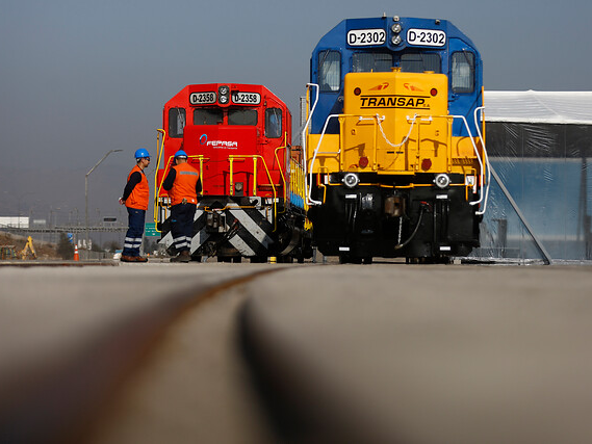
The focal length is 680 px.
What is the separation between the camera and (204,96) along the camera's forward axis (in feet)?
45.9

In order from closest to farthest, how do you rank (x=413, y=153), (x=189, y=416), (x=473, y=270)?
(x=189, y=416)
(x=473, y=270)
(x=413, y=153)

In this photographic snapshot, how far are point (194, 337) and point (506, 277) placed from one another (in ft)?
7.48

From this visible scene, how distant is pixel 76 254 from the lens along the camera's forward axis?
30428 mm

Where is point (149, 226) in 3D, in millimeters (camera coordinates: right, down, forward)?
(-7387, 209, 34317)

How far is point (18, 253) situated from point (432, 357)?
7169 cm

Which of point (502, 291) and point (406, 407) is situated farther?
point (502, 291)

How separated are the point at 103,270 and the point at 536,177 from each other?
58.0ft

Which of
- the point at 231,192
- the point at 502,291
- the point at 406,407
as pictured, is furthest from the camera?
the point at 231,192

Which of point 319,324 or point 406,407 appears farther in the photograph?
point 319,324

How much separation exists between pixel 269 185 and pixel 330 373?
1308 cm

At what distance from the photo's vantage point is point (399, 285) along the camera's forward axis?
2650 millimetres

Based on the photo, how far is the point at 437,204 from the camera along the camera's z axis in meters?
9.80

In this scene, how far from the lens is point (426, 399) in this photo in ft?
2.22

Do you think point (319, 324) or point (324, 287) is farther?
point (324, 287)

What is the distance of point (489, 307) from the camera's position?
1.66 meters

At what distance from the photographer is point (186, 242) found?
10459mm

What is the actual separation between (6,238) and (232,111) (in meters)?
68.6

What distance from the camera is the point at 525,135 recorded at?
19.5m

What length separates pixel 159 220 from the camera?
12.6 meters

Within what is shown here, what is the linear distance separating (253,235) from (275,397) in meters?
12.5

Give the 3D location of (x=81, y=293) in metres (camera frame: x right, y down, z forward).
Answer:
(-0.68, 0.23, 2.16)

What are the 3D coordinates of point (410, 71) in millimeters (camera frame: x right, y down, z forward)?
(1832, -2415, 10816)
